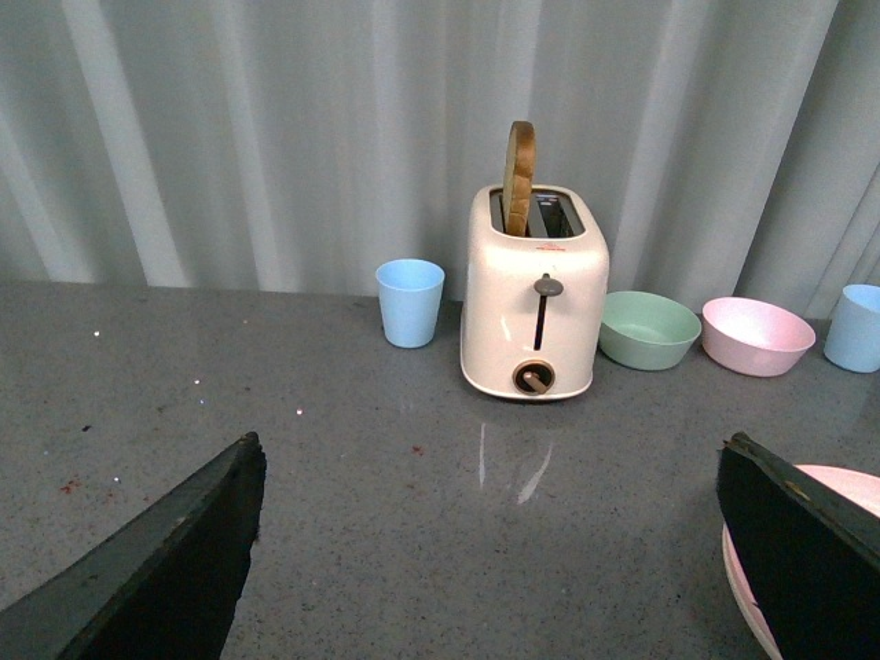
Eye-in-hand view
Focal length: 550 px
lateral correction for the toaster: right
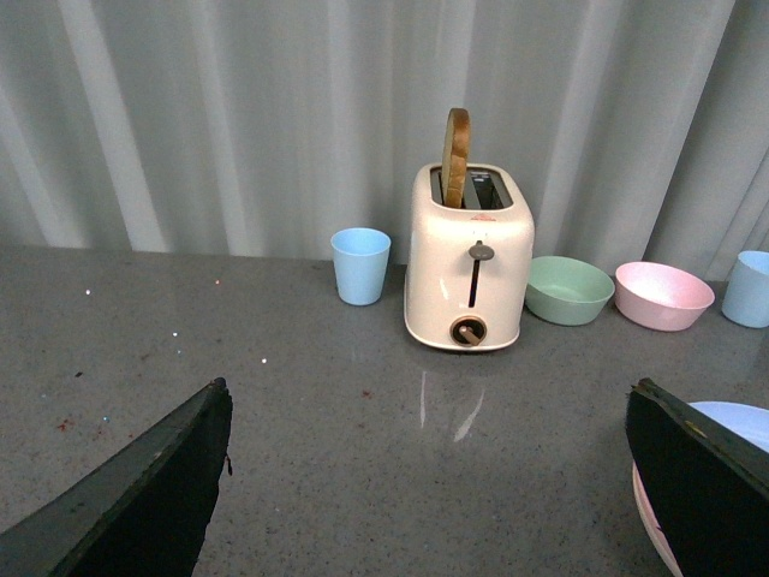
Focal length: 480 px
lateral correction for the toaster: right
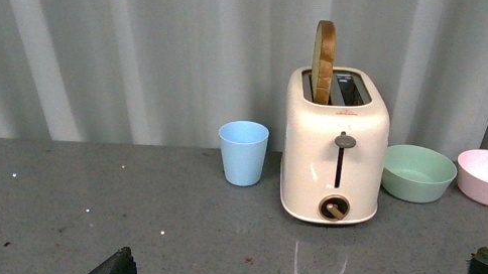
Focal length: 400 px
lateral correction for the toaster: right
